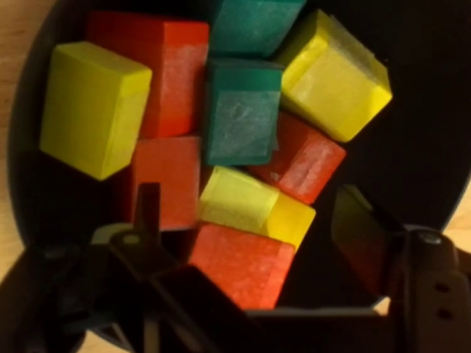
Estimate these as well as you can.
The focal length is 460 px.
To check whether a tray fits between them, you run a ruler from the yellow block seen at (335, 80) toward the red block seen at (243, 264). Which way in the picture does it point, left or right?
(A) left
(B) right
A
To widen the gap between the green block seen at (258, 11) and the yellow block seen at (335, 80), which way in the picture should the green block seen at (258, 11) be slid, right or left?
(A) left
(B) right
A
